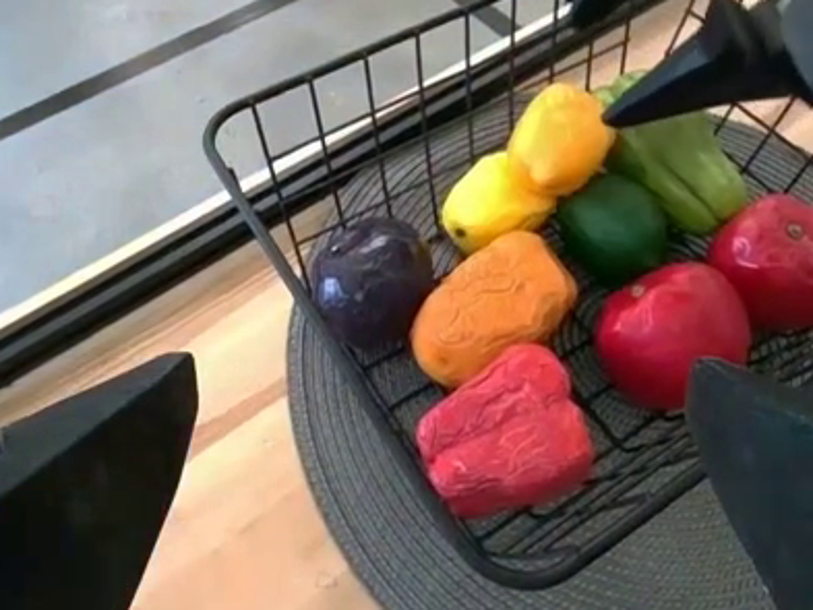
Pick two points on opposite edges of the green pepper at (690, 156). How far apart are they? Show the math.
True size ≈ 4.3 cm
Edge pixels: (656, 196), (711, 133)
Apparent size = √((711 - 656)² + (196 - 133)²) = 84 px
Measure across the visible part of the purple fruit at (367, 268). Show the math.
True size ≈ 6.1 cm
Edge pixels: (347, 227), (403, 338)
Apparent size = √((403 - 347)² + (338 - 227)²) = 124 px
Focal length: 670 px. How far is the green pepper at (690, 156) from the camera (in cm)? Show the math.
Depth = focal length × true size / apparent size = 670 × 4.3 / 84 = 34.3 cm
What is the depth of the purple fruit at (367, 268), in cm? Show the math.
Depth = focal length × true size / apparent size = 670 × 6.1 / 124 = 33.0 cm
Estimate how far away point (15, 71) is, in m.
1.751
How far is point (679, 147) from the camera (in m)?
0.351
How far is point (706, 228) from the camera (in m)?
0.356
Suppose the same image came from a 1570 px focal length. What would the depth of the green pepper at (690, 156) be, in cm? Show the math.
Depth = focal length × true size / apparent size = 1570 × 4.3 / 84 = 80.4 cm
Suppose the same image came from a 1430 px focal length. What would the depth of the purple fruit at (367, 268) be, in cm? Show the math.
Depth = focal length × true size / apparent size = 1430 × 6.1 / 124 = 70.3 cm
